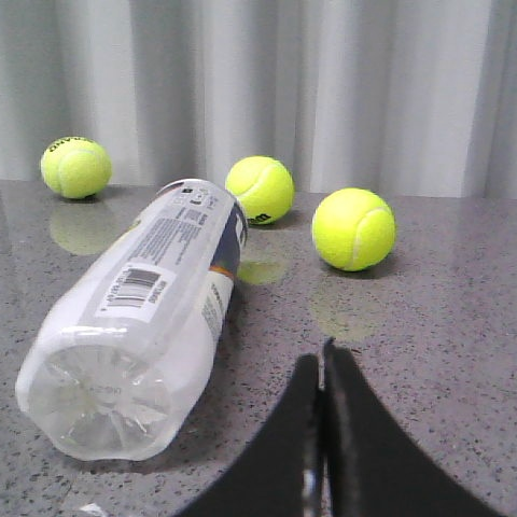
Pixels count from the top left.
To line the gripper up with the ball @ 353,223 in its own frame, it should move 0.024 metres to the right and 0.052 metres down.
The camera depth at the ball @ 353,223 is 0.395 metres.
